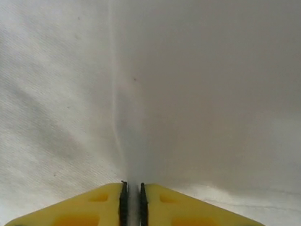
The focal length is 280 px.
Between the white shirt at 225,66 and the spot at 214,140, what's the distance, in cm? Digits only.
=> 2.5
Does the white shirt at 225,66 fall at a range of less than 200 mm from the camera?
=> Yes.
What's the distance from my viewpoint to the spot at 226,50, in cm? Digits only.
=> 8.5
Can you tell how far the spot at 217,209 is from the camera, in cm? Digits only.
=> 7.4
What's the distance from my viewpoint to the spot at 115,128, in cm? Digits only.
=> 10.0
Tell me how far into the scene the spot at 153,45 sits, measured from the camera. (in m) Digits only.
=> 0.086
